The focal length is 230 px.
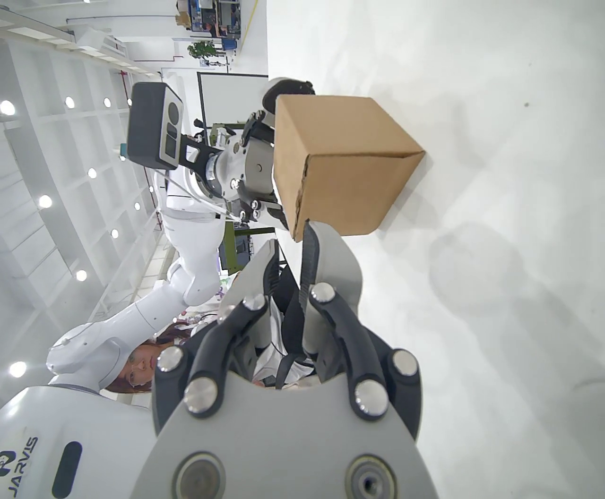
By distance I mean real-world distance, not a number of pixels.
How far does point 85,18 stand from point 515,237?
6359mm

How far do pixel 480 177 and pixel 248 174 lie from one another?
0.616ft

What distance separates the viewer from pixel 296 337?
788mm

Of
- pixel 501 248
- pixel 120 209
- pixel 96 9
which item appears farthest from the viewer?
pixel 120 209

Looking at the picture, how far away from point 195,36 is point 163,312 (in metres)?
5.42

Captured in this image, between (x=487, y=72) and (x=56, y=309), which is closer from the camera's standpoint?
(x=487, y=72)

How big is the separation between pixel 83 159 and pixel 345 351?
6251mm

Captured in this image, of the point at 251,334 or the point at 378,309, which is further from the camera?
the point at 378,309

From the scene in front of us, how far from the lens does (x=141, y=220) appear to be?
5.93m

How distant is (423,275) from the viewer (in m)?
0.15

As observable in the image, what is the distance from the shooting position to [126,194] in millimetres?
5467

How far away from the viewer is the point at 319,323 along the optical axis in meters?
0.08

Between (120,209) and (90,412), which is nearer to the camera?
(90,412)

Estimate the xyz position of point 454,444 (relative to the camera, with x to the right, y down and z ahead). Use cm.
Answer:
(10.8, 14.5, 13.9)

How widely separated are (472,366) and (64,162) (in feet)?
19.70

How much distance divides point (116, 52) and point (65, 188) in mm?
2853

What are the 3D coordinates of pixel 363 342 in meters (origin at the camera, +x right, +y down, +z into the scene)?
(0.019, 0.032, 0.066)

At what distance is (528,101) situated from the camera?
8.3 cm

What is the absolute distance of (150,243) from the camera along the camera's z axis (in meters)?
5.99

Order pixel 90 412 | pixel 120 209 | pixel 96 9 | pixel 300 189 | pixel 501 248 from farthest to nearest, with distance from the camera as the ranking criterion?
pixel 120 209 → pixel 96 9 → pixel 90 412 → pixel 300 189 → pixel 501 248

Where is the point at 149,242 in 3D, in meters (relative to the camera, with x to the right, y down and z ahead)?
(-4.070, 0.191, 5.989)

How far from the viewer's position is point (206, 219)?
1.270ft

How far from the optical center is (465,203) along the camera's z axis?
0.12m
